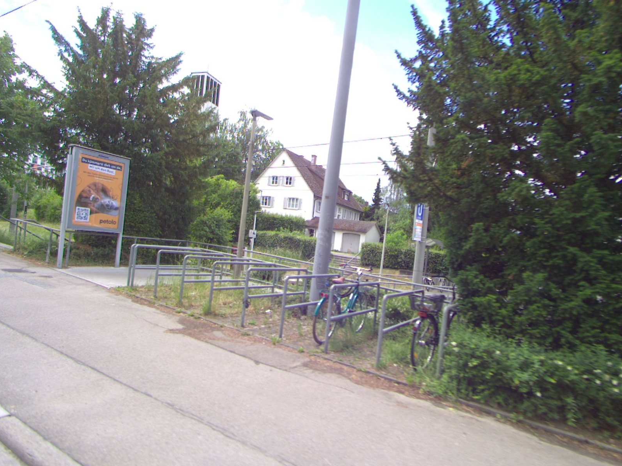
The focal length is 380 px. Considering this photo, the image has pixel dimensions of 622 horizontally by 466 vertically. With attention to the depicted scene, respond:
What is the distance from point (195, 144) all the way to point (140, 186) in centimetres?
242

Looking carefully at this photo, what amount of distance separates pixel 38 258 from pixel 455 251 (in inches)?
404

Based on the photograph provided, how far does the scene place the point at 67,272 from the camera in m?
8.87

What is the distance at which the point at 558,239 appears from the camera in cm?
409

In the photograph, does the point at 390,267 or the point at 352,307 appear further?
the point at 390,267

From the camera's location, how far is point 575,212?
13.4 feet

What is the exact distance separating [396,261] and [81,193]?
66.8 ft

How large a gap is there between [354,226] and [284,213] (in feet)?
33.6

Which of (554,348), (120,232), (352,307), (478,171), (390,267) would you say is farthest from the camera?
(390,267)

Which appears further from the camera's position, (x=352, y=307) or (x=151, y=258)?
(x=151, y=258)

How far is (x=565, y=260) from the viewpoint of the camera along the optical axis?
4040 mm

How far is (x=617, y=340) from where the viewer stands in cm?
371

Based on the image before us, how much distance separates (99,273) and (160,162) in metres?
3.52

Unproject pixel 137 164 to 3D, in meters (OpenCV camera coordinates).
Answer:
(-4.88, -1.85, 10.84)

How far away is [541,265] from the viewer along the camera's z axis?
4222 millimetres

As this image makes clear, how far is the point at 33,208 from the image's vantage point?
61782mm

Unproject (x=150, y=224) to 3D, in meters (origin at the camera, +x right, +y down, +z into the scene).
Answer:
(-4.93, -0.24, 11.75)

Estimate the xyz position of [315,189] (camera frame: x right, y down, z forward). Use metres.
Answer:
(0.61, -5.33, 49.40)

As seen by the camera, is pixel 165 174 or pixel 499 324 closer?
pixel 499 324

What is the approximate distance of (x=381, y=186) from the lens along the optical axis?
216ft

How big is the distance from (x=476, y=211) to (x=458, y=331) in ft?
6.63

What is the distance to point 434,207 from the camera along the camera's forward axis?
17.3 ft

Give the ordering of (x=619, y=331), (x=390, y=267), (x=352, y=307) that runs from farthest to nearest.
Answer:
(x=390, y=267)
(x=352, y=307)
(x=619, y=331)
